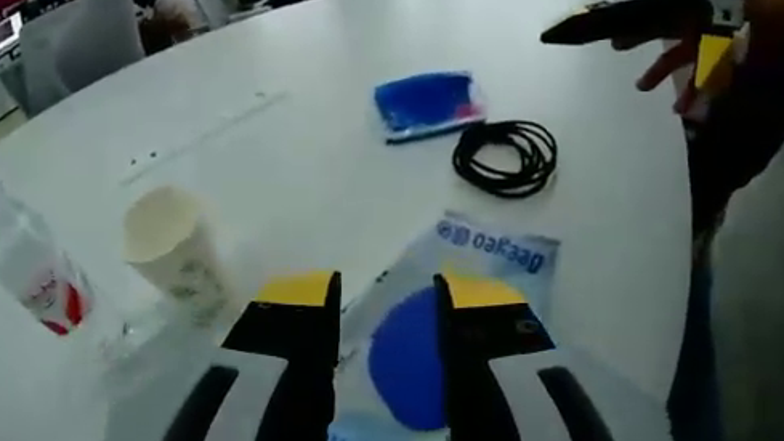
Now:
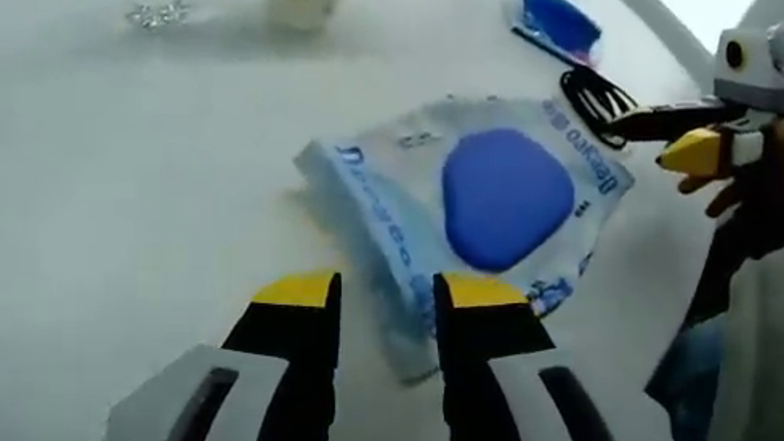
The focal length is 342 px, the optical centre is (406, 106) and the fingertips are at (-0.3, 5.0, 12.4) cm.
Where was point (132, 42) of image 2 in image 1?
[117, 378]
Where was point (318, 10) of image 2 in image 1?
[211, 292]
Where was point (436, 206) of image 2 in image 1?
[379, 404]
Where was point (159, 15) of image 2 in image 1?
[119, 345]
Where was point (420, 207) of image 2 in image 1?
[367, 413]
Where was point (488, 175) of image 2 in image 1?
[405, 356]
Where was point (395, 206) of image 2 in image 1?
[347, 427]
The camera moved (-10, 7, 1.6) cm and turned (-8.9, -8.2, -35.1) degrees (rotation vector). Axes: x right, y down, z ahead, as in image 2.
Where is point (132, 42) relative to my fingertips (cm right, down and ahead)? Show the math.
In image 1: (117, 378)
Lens distortion: too large to triangulate
Depth by eye ≈ 15.7 cm
Right of the camera ≈ -16.9 cm
Down from the camera ≈ -3.9 cm
Offset = (right, down, depth) − fingertips = (-16.9, -3.9, 15.7) − (-0.3, 5.0, 12.4) = (-16.6, -8.9, 3.3) cm
Would the fingertips close on that exact spot? no
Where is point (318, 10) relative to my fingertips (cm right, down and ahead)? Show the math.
In image 1: (211, 292)
Lens distortion: too large to triangulate
Depth by eye ≈ 21.1 cm
Right of the camera ≈ -5.8 cm
Down from the camera ≈ -6.2 cm
Offset = (right, down, depth) − fingertips = (-5.8, -6.2, 21.1) − (-0.3, 5.0, 12.4) = (-5.5, -11.2, 8.7) cm
Would the fingertips close on that exact spot? no
